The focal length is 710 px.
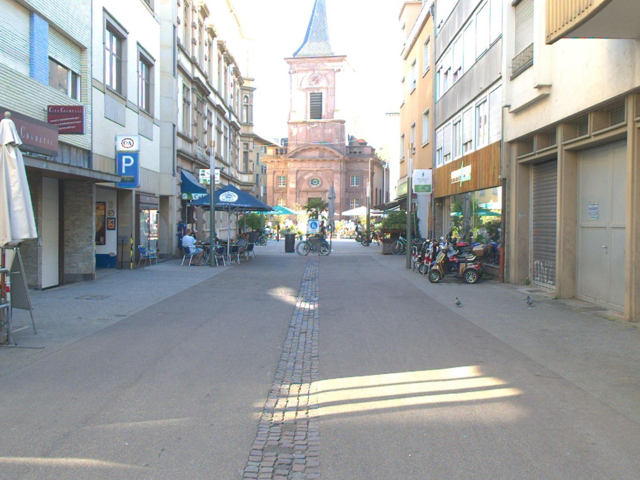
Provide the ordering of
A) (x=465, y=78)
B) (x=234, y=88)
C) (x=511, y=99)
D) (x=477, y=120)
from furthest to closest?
(x=234, y=88) > (x=465, y=78) > (x=477, y=120) > (x=511, y=99)

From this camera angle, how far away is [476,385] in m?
7.07

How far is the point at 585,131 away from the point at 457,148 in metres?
12.1

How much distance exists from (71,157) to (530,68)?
11.4 m

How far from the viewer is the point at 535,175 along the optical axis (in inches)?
744

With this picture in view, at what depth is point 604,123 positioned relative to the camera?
1362cm

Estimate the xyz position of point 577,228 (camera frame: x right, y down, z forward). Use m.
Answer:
(5.60, -0.24, 15.40)

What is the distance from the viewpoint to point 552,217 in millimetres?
17523

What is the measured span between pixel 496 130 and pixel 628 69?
8653 mm

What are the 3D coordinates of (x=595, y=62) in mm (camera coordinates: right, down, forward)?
(5162, -3164, 13255)

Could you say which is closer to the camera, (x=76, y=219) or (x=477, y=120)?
(x=76, y=219)

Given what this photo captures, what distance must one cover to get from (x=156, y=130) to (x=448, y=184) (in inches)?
454

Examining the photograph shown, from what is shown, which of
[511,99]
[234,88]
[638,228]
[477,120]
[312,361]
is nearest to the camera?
[312,361]

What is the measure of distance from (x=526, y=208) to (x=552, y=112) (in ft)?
12.3

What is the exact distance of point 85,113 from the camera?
15731mm

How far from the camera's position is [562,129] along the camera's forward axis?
15424 millimetres

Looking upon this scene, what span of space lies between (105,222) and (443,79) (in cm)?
1515

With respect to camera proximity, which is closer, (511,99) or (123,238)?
(511,99)

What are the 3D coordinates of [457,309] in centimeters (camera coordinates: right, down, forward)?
(270, 129, 1394)

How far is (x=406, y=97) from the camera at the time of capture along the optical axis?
42127 mm

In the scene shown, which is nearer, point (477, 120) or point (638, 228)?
point (638, 228)

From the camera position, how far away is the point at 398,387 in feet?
23.1

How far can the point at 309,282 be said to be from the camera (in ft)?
66.5
